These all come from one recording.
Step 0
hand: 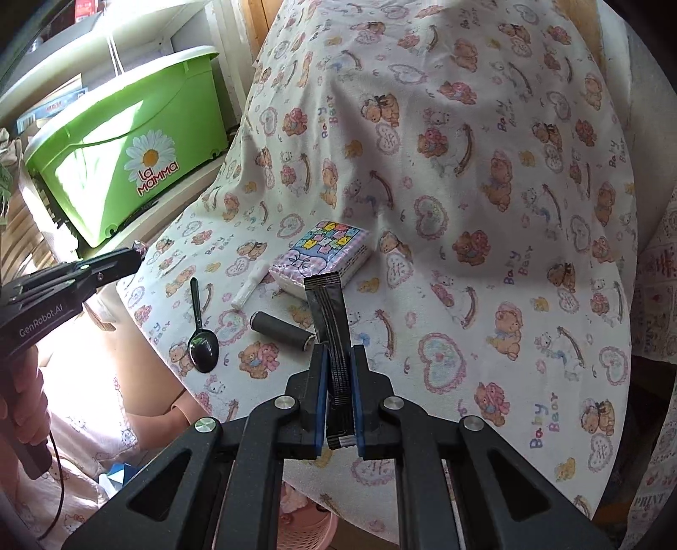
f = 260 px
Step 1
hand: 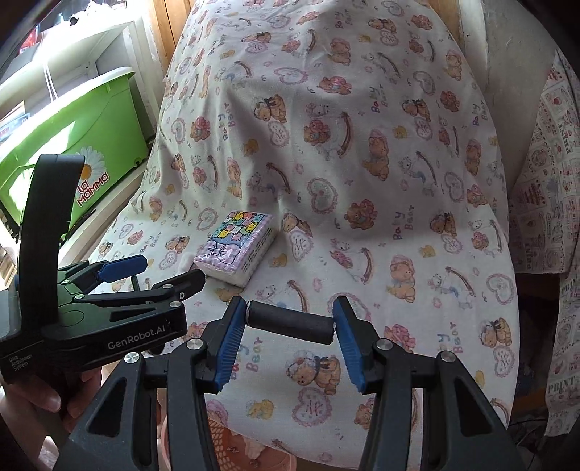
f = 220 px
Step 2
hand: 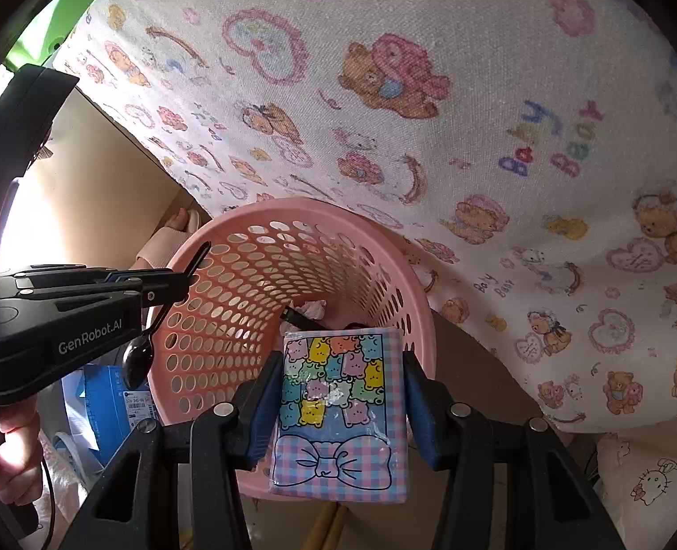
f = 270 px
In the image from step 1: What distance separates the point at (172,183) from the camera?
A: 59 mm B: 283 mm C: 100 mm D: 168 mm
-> B
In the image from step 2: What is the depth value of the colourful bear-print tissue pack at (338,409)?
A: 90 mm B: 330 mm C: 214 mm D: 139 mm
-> A
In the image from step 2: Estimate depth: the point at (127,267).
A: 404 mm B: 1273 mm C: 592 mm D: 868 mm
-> A
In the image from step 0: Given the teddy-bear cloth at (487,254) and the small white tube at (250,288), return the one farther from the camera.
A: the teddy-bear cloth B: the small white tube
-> B
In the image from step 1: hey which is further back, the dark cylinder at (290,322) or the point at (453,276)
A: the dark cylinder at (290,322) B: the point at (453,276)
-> B
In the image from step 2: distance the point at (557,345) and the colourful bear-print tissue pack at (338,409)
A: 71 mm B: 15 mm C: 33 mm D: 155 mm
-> D
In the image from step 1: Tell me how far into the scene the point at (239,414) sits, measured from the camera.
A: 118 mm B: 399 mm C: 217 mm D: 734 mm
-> A
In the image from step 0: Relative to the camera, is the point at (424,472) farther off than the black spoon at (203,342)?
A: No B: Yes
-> A
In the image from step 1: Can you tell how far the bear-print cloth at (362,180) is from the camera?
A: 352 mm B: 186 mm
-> B
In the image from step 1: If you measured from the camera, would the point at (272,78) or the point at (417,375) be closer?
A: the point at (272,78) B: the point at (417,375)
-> B
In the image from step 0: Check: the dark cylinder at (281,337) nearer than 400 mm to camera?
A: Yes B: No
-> A
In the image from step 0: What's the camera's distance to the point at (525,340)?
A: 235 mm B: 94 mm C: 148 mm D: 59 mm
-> C
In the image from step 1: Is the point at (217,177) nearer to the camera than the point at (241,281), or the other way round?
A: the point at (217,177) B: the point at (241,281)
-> B
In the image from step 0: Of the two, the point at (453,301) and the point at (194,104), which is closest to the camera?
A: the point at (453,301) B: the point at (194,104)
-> A
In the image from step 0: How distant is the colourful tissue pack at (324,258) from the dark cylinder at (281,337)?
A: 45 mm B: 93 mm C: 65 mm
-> C
